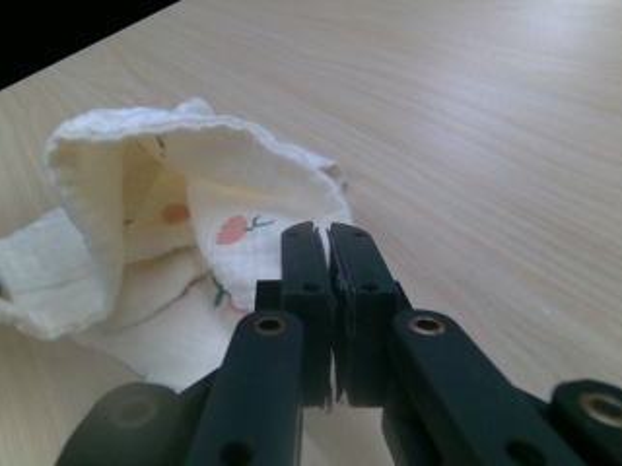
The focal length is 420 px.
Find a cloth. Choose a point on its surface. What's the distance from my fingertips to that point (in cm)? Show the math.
Where the fingertips would meet: at (318, 257), depth ~ 11.2 cm
Cloth: at (212, 169), depth ~ 17.4 cm
Ahead = object depth - fingertip depth = 17.4 - 11.2 = 6.2 cm
Right of the fingertips ~ -3.8 cm
Down from the fingertips ~ -3.2 cm
Total distance = sqrt(ahead**2 + right**2 + down**2) = sqrt(6.2**2 + (-3.8)**2 + (-3.2)**2) = 7.9 cm
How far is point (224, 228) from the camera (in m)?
0.171
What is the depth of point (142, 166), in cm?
17.5
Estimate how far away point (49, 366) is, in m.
0.186
